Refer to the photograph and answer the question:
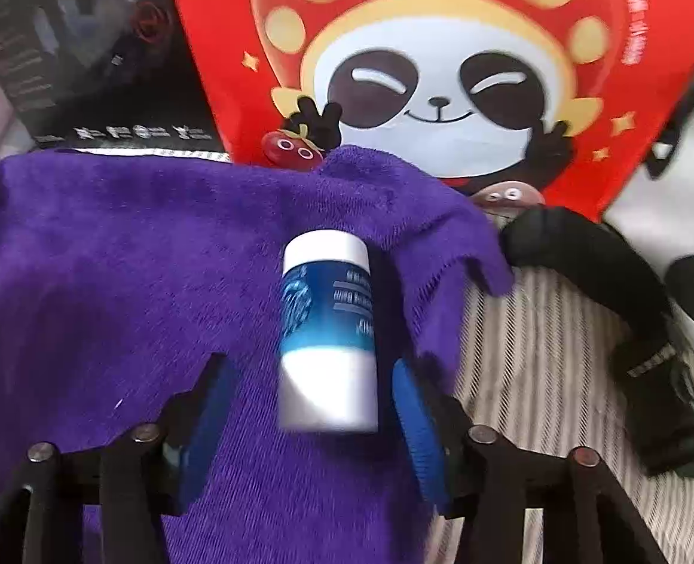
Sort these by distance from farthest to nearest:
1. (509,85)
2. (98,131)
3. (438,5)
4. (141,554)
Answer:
1. (98,131)
2. (509,85)
3. (438,5)
4. (141,554)

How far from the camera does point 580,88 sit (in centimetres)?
11.4

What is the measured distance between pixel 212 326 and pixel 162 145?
0.467 feet

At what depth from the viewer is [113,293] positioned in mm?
167

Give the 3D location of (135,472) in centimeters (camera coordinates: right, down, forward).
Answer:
(-4.2, 4.0, 5.9)

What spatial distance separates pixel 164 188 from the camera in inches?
6.79

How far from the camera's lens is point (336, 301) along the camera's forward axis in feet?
0.43

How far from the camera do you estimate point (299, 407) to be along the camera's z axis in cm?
11.9

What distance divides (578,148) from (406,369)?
13.2 cm

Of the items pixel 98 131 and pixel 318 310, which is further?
pixel 98 131

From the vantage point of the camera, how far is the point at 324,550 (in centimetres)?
11.7

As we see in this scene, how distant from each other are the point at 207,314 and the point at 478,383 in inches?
5.07

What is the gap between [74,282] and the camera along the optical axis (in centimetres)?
17.0

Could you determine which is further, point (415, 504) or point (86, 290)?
point (86, 290)

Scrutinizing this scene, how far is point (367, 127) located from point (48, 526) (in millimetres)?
175

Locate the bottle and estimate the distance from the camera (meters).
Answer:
[328,329], 0.126 meters

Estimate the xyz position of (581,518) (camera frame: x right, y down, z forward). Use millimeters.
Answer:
(48, 47, 51)

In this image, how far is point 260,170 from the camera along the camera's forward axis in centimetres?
16.1
